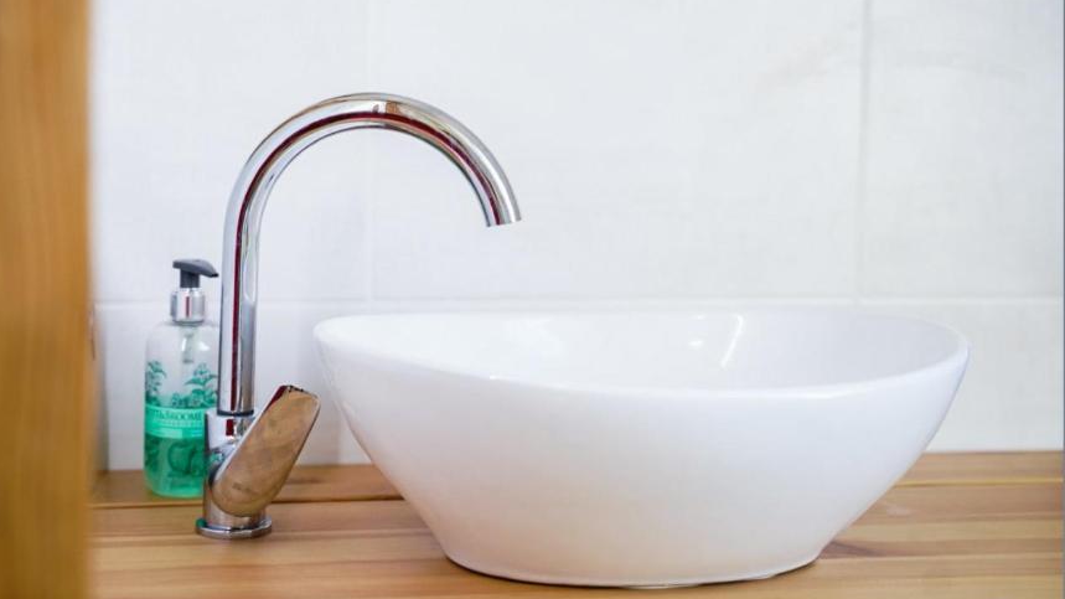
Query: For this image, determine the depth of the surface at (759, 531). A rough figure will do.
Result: Around 1.2 meters.
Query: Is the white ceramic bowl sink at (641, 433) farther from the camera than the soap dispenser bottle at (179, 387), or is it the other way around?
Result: The soap dispenser bottle is deeper.
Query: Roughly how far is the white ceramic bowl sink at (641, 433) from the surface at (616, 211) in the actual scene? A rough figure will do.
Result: The distance is about 0.4 meters.
